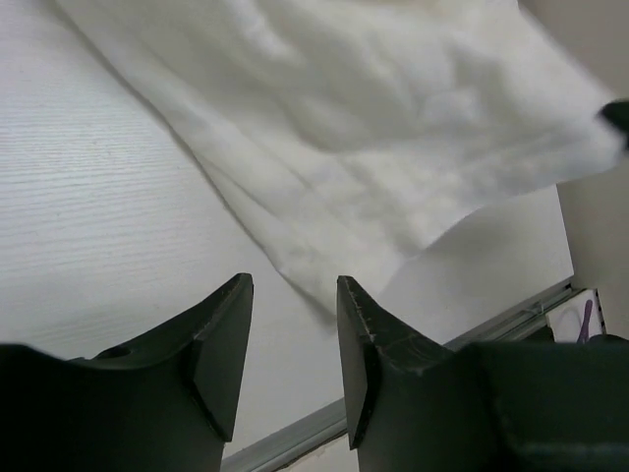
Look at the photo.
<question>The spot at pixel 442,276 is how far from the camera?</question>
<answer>484 mm</answer>
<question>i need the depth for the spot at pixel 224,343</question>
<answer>104 mm</answer>
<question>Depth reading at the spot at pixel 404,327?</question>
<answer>93 mm</answer>
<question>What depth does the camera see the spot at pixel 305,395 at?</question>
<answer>355 mm</answer>
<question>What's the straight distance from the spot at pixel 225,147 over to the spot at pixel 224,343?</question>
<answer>257 mm</answer>
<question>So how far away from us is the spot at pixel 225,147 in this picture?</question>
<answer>332 mm</answer>
